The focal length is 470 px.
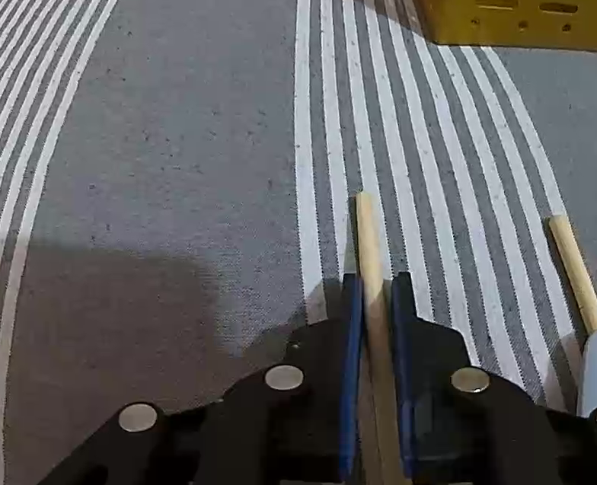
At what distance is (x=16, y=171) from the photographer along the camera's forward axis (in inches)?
5.98

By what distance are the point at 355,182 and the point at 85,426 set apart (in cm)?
10.8

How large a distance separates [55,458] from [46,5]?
215 millimetres

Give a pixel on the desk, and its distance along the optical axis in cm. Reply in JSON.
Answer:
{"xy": [110, 146], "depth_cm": 15.5}

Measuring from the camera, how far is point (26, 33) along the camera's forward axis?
192 mm

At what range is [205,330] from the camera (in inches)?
4.91

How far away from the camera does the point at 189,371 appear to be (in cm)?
12.0

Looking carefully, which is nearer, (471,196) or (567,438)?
(567,438)

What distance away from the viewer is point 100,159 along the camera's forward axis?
0.153 m

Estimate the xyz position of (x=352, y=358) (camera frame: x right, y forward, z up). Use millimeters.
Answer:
(10, 87, -22)

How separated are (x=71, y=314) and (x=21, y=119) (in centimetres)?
9.1

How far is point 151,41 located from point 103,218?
8.6cm

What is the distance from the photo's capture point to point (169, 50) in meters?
0.177

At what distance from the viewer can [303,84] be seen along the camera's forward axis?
165mm

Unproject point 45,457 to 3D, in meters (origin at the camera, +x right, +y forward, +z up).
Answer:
(-0.072, 0.107, -0.061)

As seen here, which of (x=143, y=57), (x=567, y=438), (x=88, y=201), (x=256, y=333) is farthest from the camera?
(x=143, y=57)

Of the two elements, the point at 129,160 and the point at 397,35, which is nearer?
the point at 129,160

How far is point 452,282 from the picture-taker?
4.99 inches
